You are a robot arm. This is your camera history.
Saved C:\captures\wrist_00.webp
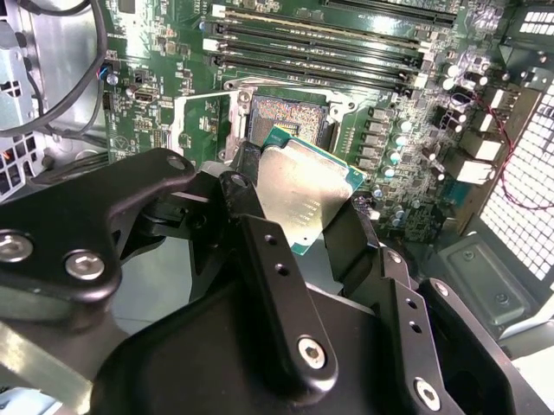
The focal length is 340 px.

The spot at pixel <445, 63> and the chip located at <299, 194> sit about 187 millimeters from each other.
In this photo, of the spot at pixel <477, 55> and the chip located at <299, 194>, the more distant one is the spot at pixel <477, 55>.
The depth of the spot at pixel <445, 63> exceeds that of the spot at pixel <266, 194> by 107 millimeters.
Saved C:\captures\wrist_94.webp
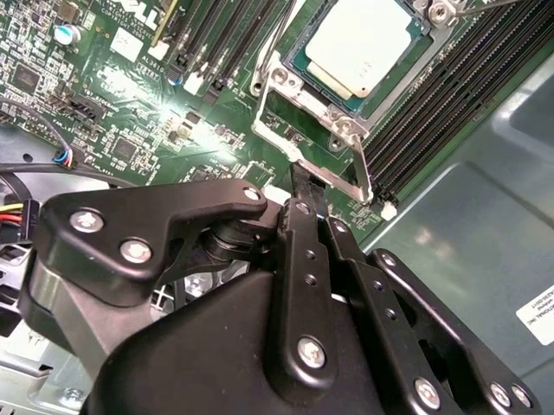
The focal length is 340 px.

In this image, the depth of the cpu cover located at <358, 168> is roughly 202 millimeters.
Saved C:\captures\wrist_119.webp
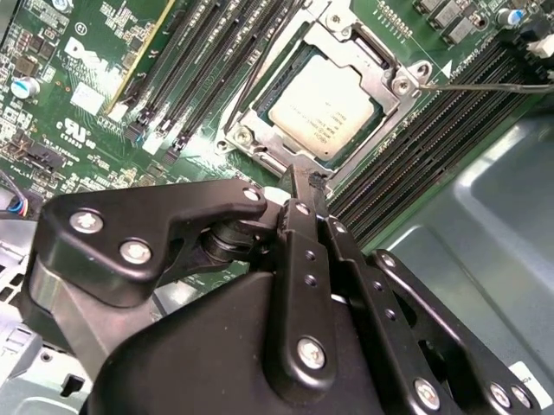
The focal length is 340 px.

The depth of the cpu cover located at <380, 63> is 165 millimeters.
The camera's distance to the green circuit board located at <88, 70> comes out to 163 millimeters.
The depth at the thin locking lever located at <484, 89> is 137 millimeters.
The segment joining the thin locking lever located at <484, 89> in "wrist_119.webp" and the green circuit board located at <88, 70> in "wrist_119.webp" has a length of 178 millimeters.
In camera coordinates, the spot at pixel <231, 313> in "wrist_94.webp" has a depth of 72 millimeters.
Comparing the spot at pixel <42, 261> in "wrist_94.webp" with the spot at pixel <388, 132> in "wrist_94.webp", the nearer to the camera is the spot at pixel <42, 261> in "wrist_94.webp".
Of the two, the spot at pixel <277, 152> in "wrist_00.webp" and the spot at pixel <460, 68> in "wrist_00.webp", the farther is the spot at pixel <460, 68> in "wrist_00.webp".
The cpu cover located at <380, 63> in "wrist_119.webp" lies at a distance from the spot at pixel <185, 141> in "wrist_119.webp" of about 106 millimeters.
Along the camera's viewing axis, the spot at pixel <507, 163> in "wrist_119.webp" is 185 millimeters out.
